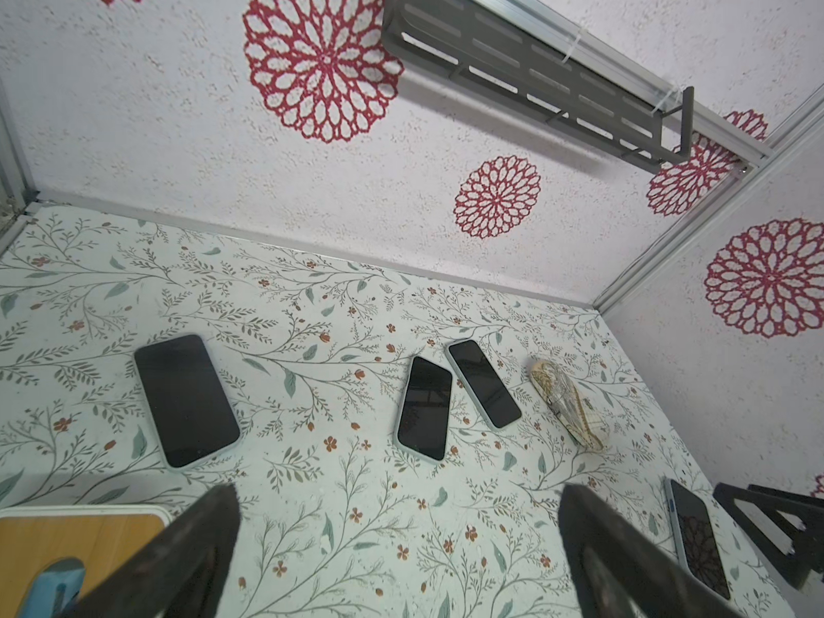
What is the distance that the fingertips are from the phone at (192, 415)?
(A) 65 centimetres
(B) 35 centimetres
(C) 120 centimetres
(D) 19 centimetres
(B) 35 centimetres
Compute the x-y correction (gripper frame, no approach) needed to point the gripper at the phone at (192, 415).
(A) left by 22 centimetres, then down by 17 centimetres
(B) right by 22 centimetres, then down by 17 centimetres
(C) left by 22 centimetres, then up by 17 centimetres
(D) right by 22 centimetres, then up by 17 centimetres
(A) left by 22 centimetres, then down by 17 centimetres
